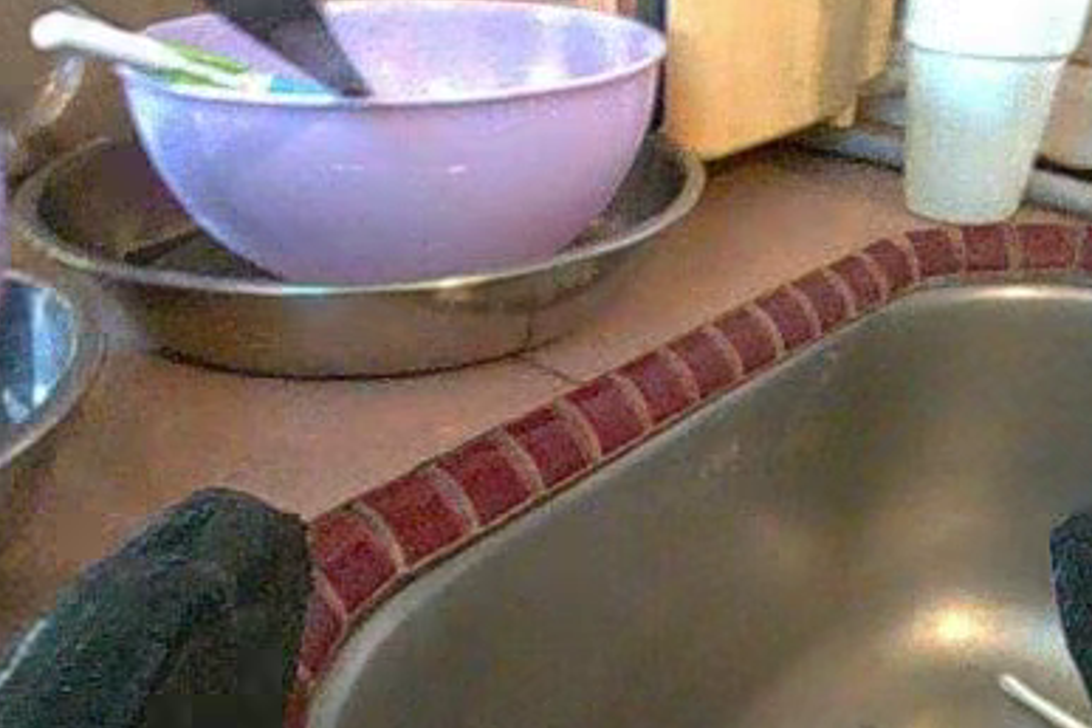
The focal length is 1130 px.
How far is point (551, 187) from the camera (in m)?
0.272
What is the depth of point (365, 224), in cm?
25.8
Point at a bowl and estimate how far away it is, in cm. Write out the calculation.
Location: (495, 142)
Endpoints: (148, 152), (644, 128)
Size in pixels = √((644 - 148)² + (152 - 128)²) = 497 px
Real size ≈ 12.1 cm
Distance = focal length · real size / size in pixels = 1130 · 12.1 / 497 = 27.5 cm
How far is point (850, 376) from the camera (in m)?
0.341
